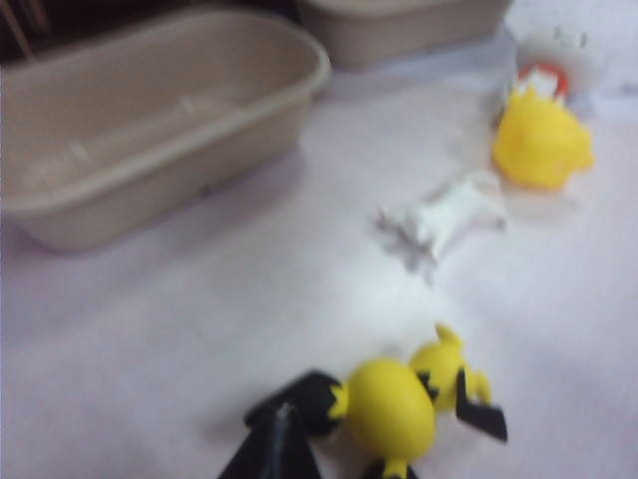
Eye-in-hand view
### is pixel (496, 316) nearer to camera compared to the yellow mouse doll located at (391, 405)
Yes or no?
no

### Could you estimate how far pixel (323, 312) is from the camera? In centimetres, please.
About 18.9 centimetres.

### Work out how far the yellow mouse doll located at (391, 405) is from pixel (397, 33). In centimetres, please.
25.7 centimetres or so.

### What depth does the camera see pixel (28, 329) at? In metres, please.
It's roughly 0.182 metres from the lens.

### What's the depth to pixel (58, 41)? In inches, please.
Roughly 9.8 inches from the viewpoint.

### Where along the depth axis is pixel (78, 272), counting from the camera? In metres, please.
It's roughly 0.201 metres from the lens.

